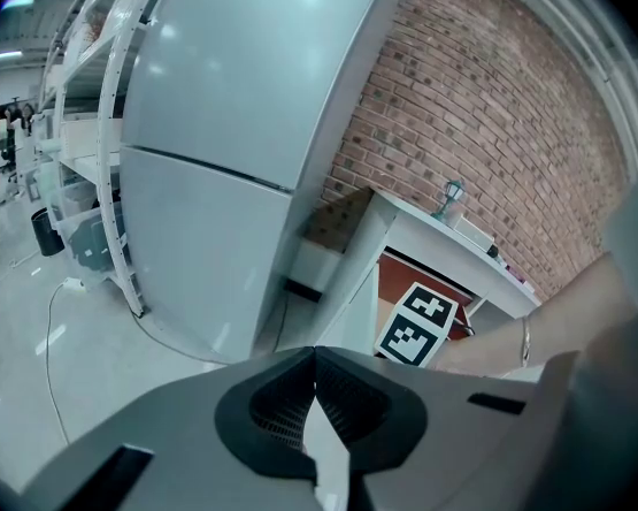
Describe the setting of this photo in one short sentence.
It is an indoor workspace with a refrigerator, shelving and a brick wall.
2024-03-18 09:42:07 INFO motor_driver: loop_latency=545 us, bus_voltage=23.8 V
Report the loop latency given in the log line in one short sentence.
The loop latency is 545 us.
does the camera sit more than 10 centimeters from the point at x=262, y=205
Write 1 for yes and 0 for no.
1
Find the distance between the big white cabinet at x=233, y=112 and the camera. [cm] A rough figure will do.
Approx. 22 centimeters.
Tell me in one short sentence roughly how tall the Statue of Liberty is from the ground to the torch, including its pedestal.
The Statue of Liberty is about 93 metres tall, including its pedestal.
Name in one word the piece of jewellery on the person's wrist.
Bracelet
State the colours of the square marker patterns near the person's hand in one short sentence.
The marker patterns are black and white.
